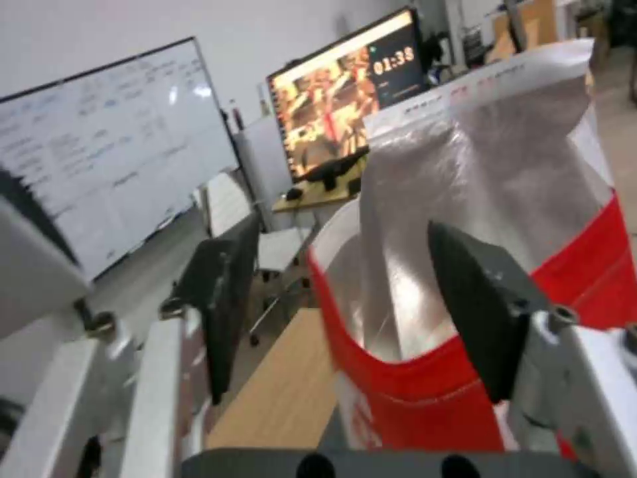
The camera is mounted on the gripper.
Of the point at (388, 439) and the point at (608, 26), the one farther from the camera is the point at (608, 26).
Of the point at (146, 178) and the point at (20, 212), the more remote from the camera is the point at (146, 178).
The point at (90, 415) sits 0.08 m from the camera.
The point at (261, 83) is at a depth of 3.63 m.
